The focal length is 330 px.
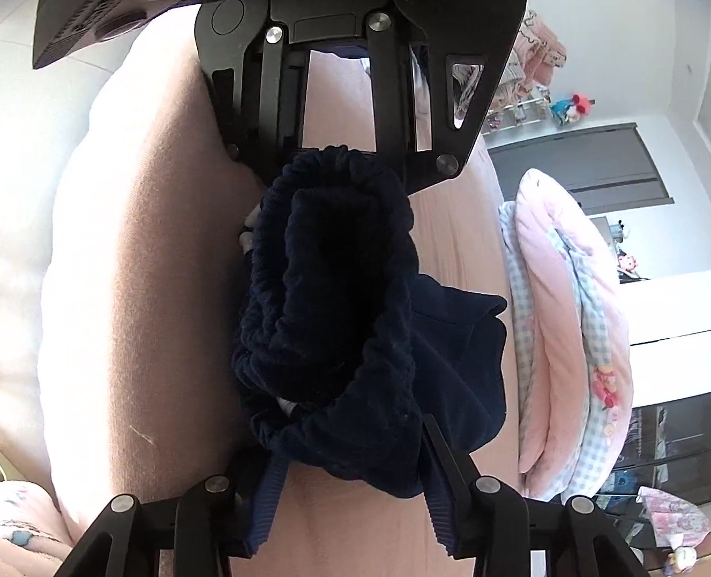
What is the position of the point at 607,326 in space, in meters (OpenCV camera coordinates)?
(0.669, 0.073, 0.686)

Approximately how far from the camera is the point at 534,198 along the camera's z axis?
2.734 feet

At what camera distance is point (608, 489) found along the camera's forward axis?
1368 mm

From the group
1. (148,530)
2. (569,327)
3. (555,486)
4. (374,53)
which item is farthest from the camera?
(569,327)

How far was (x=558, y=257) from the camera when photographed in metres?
0.791

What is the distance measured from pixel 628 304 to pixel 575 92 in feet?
5.962

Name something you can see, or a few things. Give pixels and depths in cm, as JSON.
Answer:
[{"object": "navy garment", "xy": [354, 305], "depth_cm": 8.4}, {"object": "folded pink-and-checked quilt", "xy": [569, 338], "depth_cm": 69.4}, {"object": "pink bed cover", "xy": [365, 568], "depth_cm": 10.7}]

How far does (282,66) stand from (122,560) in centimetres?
14.7

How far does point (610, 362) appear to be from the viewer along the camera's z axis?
2.152 ft

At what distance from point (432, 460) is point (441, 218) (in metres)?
0.271

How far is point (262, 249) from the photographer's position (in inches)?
3.41

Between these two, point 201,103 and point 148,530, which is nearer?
point 148,530

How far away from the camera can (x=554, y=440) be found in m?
0.631

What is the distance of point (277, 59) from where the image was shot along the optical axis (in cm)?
9.4

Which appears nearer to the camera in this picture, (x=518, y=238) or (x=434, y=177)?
(x=434, y=177)

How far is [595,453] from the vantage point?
1.977ft

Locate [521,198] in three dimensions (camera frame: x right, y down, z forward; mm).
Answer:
(487, -280, 871)

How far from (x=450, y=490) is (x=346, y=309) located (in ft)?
0.175
